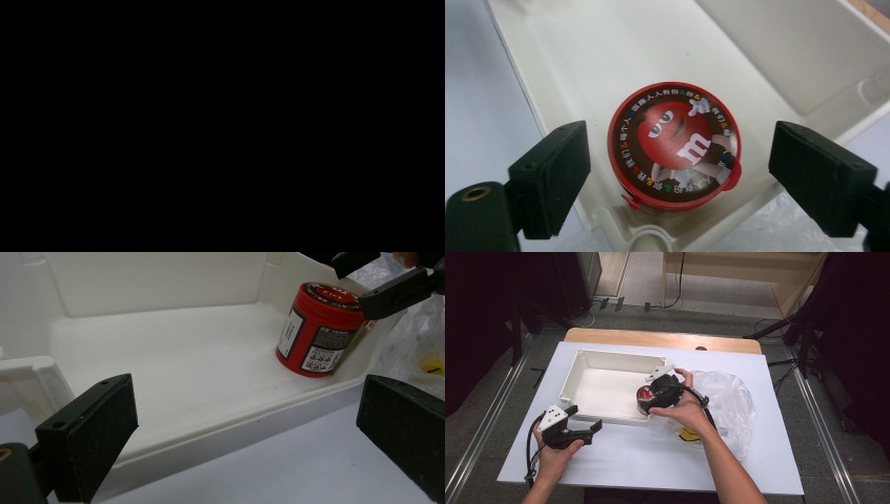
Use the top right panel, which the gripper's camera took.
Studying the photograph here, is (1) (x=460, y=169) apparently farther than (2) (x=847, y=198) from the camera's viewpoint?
Yes

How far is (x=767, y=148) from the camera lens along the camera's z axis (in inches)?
7.38

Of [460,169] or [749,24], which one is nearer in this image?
[460,169]

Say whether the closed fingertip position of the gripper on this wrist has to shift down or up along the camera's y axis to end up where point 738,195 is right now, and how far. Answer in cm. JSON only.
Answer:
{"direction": "down", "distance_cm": 4.5}

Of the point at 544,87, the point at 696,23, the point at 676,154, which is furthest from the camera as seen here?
the point at 696,23

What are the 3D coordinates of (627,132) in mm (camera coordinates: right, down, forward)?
(-18, 3, 108)

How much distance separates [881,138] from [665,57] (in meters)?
0.208

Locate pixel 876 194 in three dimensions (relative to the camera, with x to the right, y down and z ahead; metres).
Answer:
(0.058, 0.019, 0.063)

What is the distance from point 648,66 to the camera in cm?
21.8

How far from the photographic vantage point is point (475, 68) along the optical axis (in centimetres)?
21.2

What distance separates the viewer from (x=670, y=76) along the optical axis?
21.4 centimetres

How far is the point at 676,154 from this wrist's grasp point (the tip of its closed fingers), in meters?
0.012

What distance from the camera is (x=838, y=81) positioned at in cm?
17.2

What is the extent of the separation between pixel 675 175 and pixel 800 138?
5.1 centimetres

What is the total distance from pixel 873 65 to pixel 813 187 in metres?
0.129

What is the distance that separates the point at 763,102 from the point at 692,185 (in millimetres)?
139

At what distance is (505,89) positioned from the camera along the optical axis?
20.4cm

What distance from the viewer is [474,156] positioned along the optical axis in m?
0.178

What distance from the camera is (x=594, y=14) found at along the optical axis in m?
0.242

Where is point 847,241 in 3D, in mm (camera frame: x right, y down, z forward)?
(128, 82, 161)

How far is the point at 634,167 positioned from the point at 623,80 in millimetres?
127

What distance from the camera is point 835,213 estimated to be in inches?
2.65

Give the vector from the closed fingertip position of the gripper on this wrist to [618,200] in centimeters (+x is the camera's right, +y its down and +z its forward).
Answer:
(-4.4, 4.9, 5.5)

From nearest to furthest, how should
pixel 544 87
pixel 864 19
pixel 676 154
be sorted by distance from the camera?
pixel 676 154 → pixel 864 19 → pixel 544 87

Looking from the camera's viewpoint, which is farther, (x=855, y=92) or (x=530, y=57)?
(x=530, y=57)

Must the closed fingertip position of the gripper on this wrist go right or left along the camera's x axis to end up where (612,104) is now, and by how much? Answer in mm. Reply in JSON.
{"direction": "left", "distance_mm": 57}

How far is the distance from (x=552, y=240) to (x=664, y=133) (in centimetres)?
11.7
